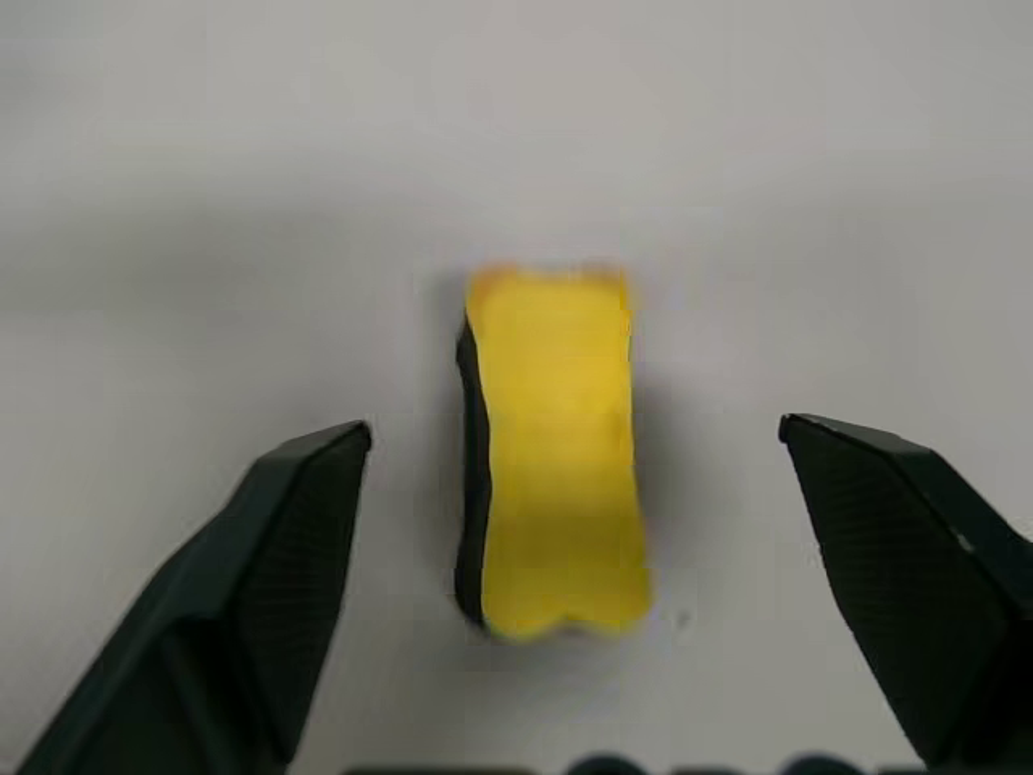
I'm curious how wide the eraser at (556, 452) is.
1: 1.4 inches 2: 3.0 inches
1
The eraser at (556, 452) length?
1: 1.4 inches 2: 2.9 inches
2
